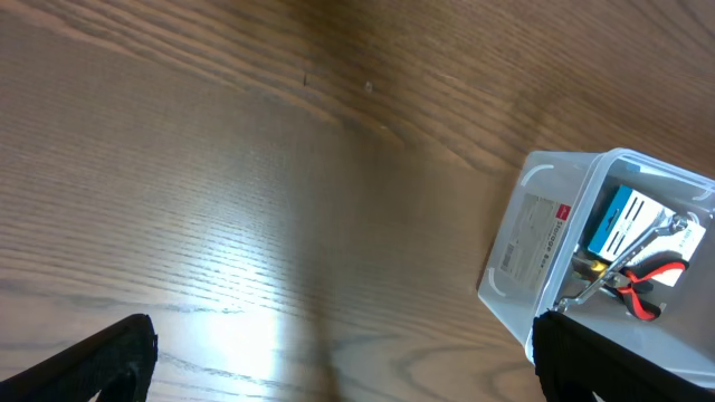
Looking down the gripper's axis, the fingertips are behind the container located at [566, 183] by 8.0 inches.
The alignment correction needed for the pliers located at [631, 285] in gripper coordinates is 11.8 inches right and 7.3 inches down.
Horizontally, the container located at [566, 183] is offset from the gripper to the right.
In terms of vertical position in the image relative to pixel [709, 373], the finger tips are further up.
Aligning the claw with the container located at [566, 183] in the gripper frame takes 6.7 inches right and 1.7 inches down.
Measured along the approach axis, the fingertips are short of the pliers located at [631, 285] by 9.7 inches.
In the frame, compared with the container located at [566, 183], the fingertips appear lower.
